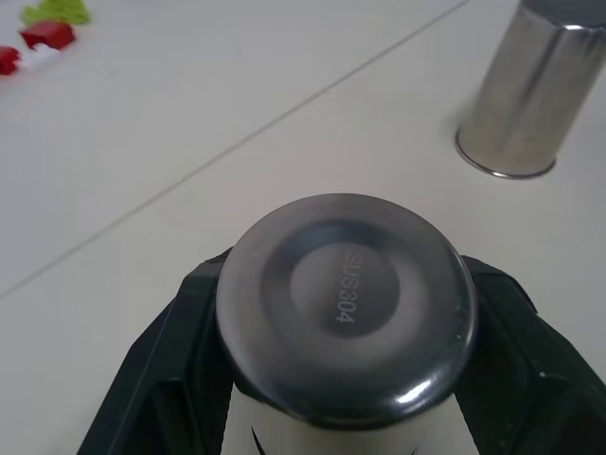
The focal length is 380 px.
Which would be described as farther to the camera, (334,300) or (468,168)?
(468,168)

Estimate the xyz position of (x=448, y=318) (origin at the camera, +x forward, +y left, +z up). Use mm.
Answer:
(64, -25, -15)

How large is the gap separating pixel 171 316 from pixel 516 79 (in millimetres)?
195

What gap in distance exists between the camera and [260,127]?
0.823ft

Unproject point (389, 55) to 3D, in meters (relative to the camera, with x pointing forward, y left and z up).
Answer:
(0.301, -0.070, 0.141)

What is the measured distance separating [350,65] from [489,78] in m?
0.12

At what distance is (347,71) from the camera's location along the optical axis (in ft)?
0.95

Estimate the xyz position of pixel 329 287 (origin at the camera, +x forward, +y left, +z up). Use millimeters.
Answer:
(69, -5, -11)

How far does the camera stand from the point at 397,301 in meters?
0.07

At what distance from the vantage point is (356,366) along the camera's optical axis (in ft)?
0.20

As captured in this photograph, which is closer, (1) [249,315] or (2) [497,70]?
(1) [249,315]

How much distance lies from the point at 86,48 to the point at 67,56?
0.059 ft

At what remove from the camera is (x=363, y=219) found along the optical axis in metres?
0.08

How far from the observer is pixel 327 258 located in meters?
0.07

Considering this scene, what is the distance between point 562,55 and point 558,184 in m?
0.08

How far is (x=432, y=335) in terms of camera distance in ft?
0.21

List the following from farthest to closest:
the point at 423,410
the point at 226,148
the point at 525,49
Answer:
the point at 226,148, the point at 525,49, the point at 423,410

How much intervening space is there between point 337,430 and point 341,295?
22 millimetres

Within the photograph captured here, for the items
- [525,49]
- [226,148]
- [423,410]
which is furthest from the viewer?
[226,148]

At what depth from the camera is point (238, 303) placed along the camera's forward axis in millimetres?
66

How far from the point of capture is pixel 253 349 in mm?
62

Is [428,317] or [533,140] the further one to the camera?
[533,140]
